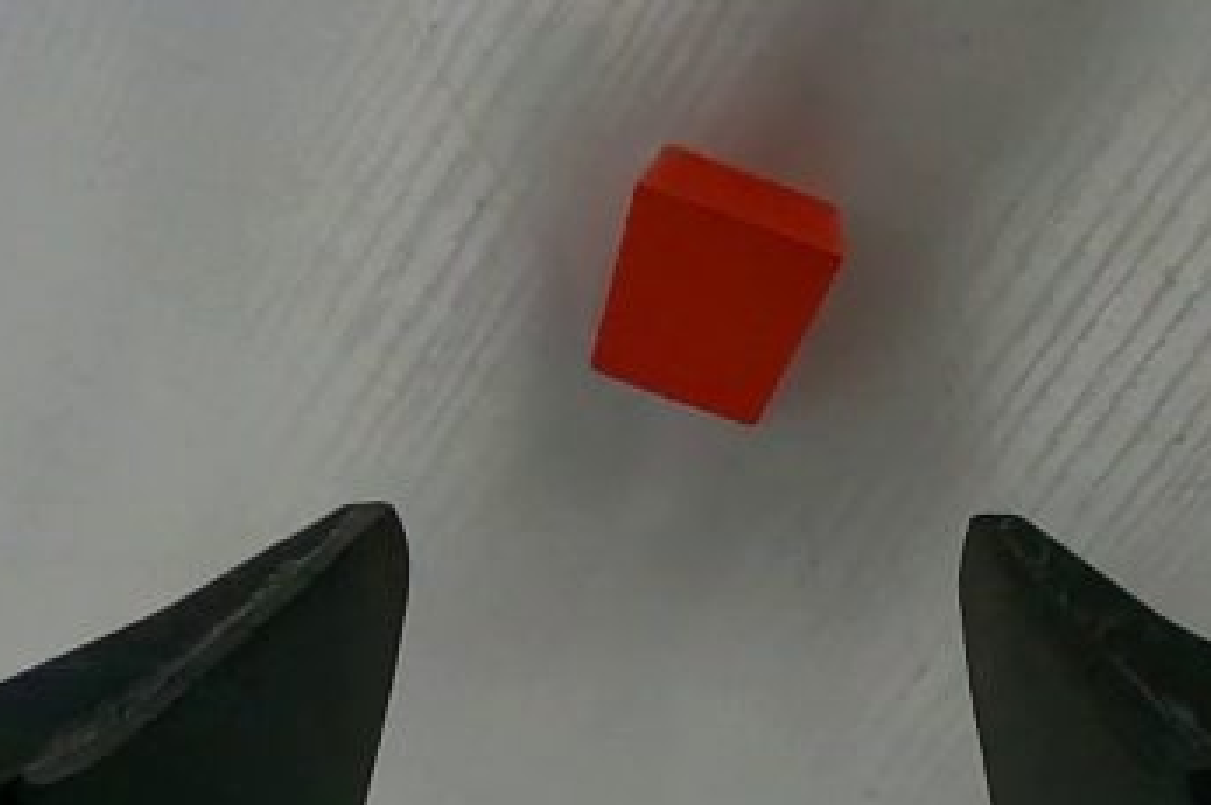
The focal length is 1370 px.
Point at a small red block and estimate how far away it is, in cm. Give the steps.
Location: (733, 257)
Edge pixels: (675, 396), (756, 176)
Size in pixels = √((756 − 675)² + (396 − 176)²) = 234 px
Real size ≈ 3.1 cm
Distance = focal length × real size ÷ size in pixels = 1370 × 3.1 ÷ 234 = 18.1 cm
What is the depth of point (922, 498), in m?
0.199
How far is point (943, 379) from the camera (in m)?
0.194
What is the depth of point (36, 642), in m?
0.214
